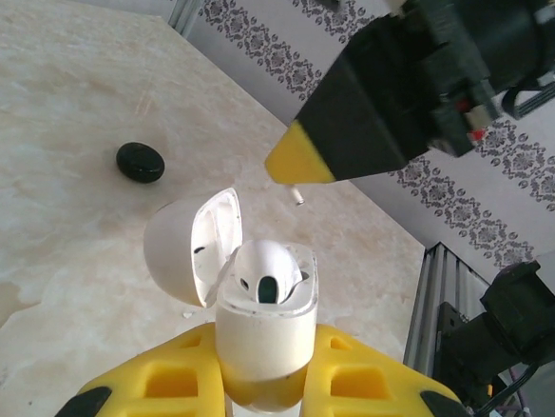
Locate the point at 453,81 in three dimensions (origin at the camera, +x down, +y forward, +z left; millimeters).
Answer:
(-49, 146, -68)

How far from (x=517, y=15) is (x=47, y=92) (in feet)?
1.379

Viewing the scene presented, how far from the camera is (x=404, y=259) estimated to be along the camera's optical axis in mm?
604

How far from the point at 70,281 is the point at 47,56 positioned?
32.6cm

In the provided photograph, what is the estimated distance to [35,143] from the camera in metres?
0.331

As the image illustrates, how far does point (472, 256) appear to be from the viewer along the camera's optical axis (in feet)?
2.408

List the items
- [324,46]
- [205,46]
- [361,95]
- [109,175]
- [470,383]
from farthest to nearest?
[205,46]
[324,46]
[470,383]
[109,175]
[361,95]

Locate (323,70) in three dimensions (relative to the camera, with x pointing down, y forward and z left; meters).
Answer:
(-0.273, 0.749, -0.091)

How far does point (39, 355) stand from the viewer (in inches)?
8.45

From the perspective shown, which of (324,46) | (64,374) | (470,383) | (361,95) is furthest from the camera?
(324,46)

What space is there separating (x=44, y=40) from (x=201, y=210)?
52.1 centimetres

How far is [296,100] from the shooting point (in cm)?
79.0

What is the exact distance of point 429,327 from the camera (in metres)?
0.498

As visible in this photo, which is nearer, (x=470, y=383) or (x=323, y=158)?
(x=323, y=158)

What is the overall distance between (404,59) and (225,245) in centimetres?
12.3

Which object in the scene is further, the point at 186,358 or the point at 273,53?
the point at 273,53

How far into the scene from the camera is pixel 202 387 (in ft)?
0.204

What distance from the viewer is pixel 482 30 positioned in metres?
0.159

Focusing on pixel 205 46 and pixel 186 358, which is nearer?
pixel 186 358

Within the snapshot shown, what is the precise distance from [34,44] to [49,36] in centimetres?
4.1

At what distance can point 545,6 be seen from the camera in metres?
0.156

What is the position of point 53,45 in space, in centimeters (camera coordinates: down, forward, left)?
(-20.9, 46.5, 28.7)

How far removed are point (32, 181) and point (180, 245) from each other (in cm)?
29.5
